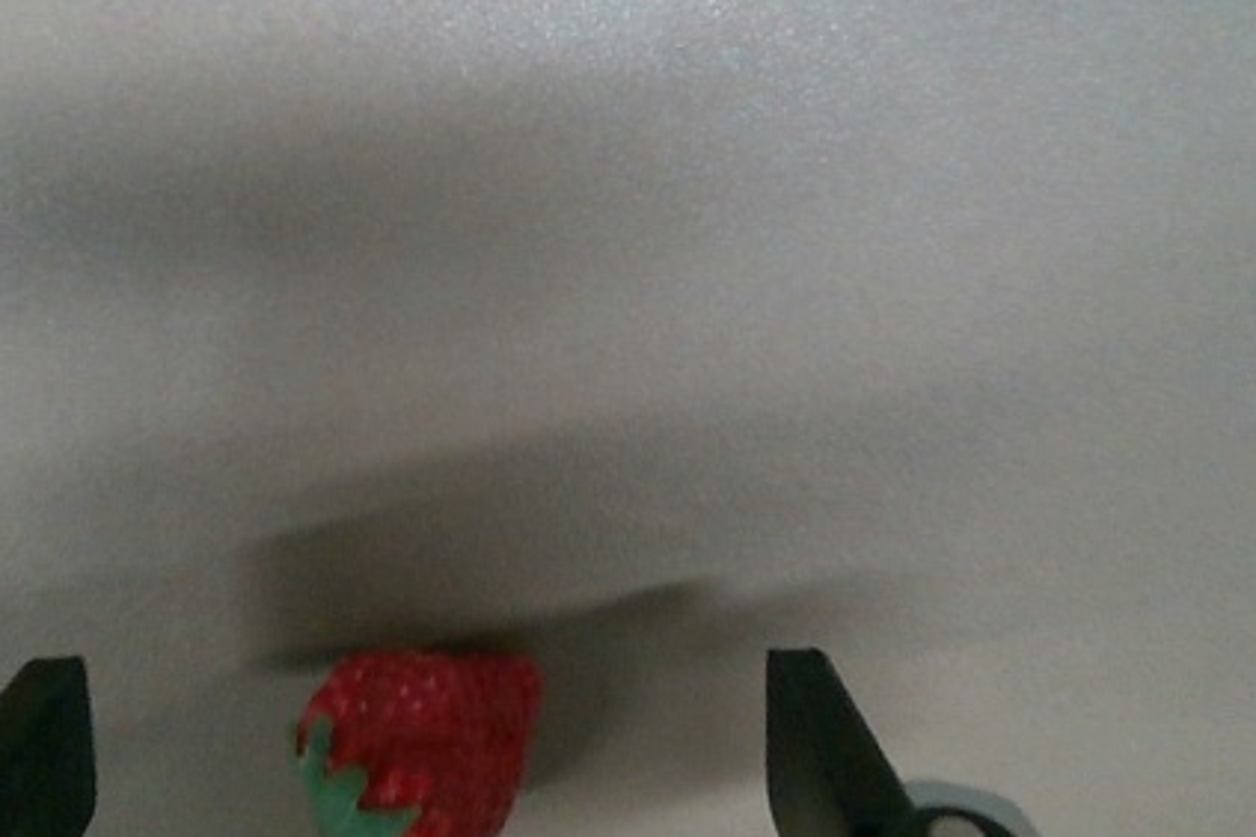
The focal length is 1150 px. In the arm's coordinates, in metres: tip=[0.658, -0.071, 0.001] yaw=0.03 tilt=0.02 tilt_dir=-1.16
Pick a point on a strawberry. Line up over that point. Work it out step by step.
Strawberry: pixel (417, 737)
Where the gripper would land: (430, 672)
Gap right in the picture ≈ -0.001 m
Gap up in the picture ≈ -0.003 m
Picture right, in the arm's axes = (cos(yaw), sin(yaw)) = (cos(0.03), sin(0.03)) = (1.000, 0.030)
Picture up, in the arm's axes = (-sin(yaw), cos(yaw)) = (-0.030, 1.000)
Move = gap right * picture right + gap up * picture up = -0.001 * (1.000, 0.030) + (-0.003) * (-0.030, 1.000) = (-0.001, -0.003) m
Goal = tip + move = (0.658, -0.071) + (-0.001, -0.003) = (0.657, -0.074) m
Distance to move = sqrt((-0.001)^2 + (-0.003)^2) = 0.003 m
Lined up before the move (within 0.02 m)? 0.003 < 0.02, so yes
